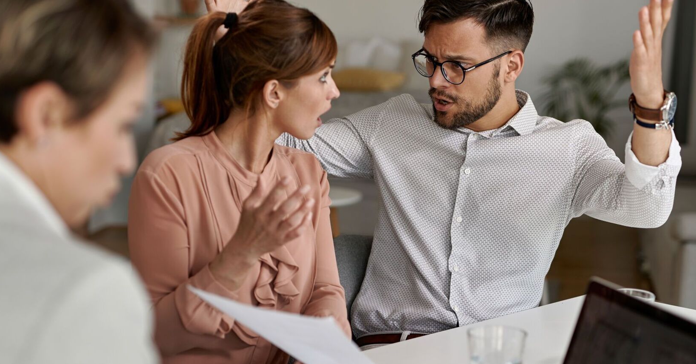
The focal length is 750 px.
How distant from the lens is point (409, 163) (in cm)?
179

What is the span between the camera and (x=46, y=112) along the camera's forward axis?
58 cm

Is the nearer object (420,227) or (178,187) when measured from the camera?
(178,187)

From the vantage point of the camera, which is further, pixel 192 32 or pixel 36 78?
pixel 192 32

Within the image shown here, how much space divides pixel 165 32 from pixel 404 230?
4153 mm

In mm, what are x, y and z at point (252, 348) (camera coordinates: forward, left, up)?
(1262, 161, -282)

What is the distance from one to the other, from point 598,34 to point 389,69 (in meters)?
1.52

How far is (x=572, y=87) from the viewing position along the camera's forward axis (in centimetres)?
552

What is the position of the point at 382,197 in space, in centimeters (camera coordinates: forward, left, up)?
(181, -8, -4)

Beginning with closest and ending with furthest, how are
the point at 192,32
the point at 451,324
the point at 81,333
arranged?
1. the point at 81,333
2. the point at 192,32
3. the point at 451,324

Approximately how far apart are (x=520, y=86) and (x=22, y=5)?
528 centimetres

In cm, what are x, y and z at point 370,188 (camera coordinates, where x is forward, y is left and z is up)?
(486, -15, -4)

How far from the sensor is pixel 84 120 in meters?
0.60

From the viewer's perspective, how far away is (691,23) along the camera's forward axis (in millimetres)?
5368

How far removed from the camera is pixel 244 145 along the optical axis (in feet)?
4.43

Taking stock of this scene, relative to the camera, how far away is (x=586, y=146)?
1.73 metres

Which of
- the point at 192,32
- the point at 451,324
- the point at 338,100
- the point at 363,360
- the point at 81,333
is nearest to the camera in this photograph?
the point at 81,333

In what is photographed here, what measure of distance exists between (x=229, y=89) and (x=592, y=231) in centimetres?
422

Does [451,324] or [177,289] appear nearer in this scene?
[177,289]

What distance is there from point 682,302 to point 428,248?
1754mm

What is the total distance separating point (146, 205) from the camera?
1209 millimetres

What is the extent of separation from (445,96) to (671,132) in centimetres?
50

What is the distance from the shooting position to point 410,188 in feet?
5.83
